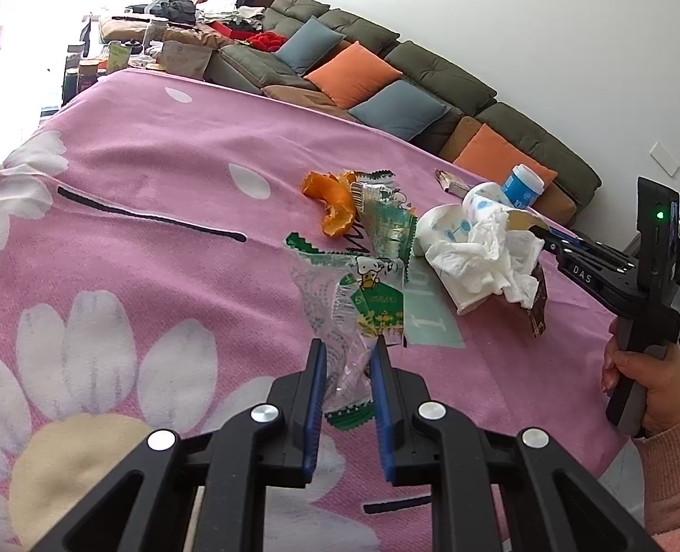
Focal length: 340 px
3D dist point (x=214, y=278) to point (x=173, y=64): 988 mm
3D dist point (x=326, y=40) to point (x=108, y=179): 2060 mm
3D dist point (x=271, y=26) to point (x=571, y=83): 2138 mm
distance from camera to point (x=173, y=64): 782 mm
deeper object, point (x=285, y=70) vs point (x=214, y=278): point (x=285, y=70)
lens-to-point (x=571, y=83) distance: 1186 mm
